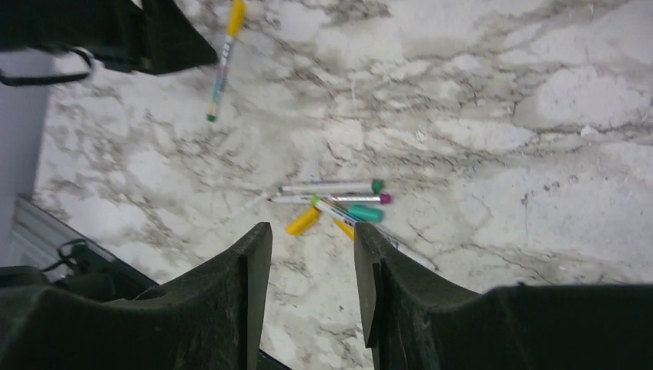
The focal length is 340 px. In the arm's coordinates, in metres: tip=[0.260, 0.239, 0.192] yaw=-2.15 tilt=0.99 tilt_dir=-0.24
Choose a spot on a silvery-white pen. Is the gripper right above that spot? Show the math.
Silvery-white pen: pixel (382, 198)
Going straight down, the gripper lands at: (404, 212)
Offset right in the picture ≈ -0.018 m
Offset up in the picture ≈ 0.013 m
Picture right, in the arm's axes = (cos(yaw), sin(yaw)) = (cos(-2.15), sin(-2.15)) = (-0.547, -0.837)
Picture up, in the arm's axes = (-sin(yaw), cos(yaw)) = (0.837, -0.547)
Move = offset right · picture right + offset up · picture up = -0.018 · (-0.547, -0.837) + 0.013 · (0.837, -0.547) = (0.021, 0.008) m
New position = tip + move = (0.260, 0.239) + (0.021, 0.008) = (0.281, 0.247) m
Length of the move = √(0.021² + 0.008²) = 0.022 m
Lined up (within 0.02 m)? 0.022 ≥ 0.02, so no
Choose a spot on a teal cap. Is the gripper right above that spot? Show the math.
Teal cap: pixel (368, 213)
Going straight down, the gripper lands at: (404, 212)
Offset right in the picture ≈ -0.031 m
Offset up in the picture ≈ -0.001 m
Picture right, in the arm's axes = (cos(yaw), sin(yaw)) = (cos(-2.15), sin(-2.15)) = (-0.547, -0.837)
Picture up, in the arm's axes = (-sin(yaw), cos(yaw)) = (0.837, -0.547)
Move = offset right · picture right + offset up · picture up = -0.031 · (-0.547, -0.837) + (-0.001) · (0.837, -0.547) = (0.016, 0.026) m
New position = tip + move = (0.260, 0.239) + (0.016, 0.026) = (0.276, 0.265) m
Length of the move = √(0.016² + 0.026²) = 0.031 m
Lined up (within 0.02 m)? 0.031 ≥ 0.02, so no
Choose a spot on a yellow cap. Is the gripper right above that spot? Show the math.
Yellow cap: pixel (232, 23)
Going straight down, the gripper lands at: (404, 212)
Offset right in the picture ≈ -0.186 m
Offset up in the picture ≈ 0.209 m
Picture right, in the arm's axes = (cos(yaw), sin(yaw)) = (cos(-2.15), sin(-2.15)) = (-0.547, -0.837)
Picture up, in the arm's axes = (-sin(yaw), cos(yaw)) = (0.837, -0.547)
Move = offset right · picture right + offset up · picture up = -0.186 · (-0.547, -0.837) + 0.209 · (0.837, -0.547) = (0.277, 0.041) m
New position = tip + move = (0.260, 0.239) + (0.277, 0.041) = (0.537, 0.280) m
Length of the move = √(0.277² + 0.041²) = 0.280 m
Lined up (within 0.02 m)? 0.280 ≥ 0.02, so no
